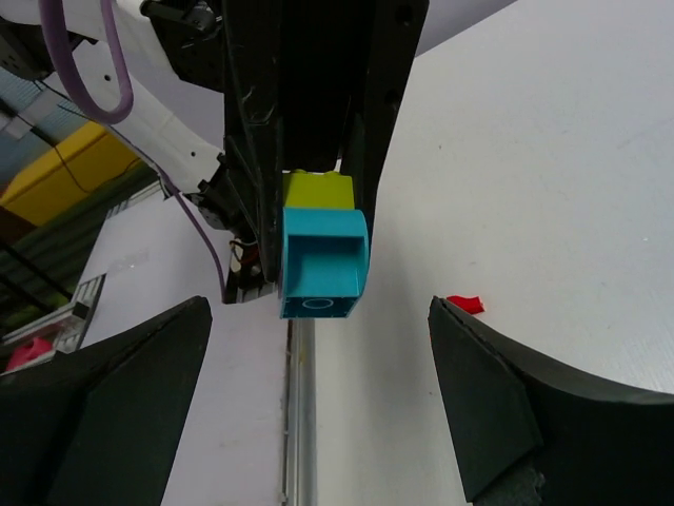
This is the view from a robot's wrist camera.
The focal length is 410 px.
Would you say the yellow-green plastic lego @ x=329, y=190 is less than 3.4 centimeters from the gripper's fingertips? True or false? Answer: False.
